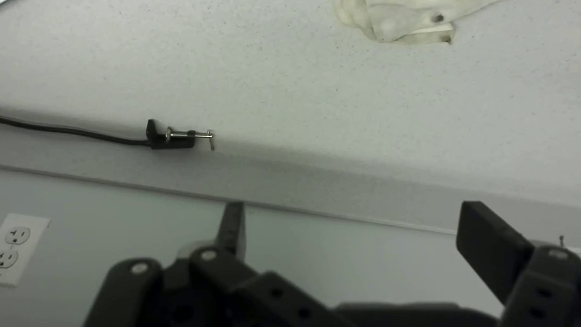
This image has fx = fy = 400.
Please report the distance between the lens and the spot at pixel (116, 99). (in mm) It's about 684mm away.
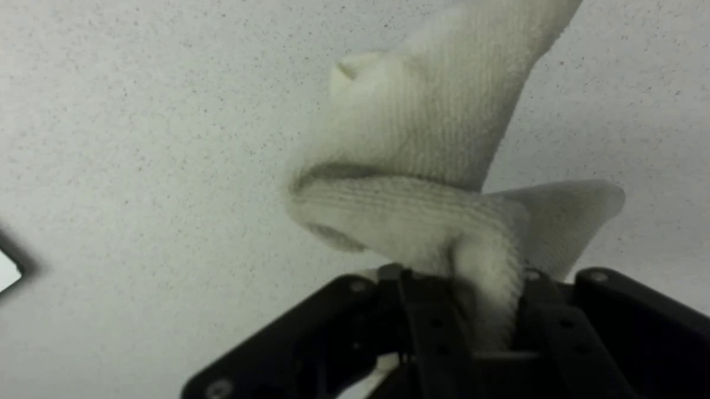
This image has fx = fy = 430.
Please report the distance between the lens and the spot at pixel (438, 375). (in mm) It's about 80mm away.
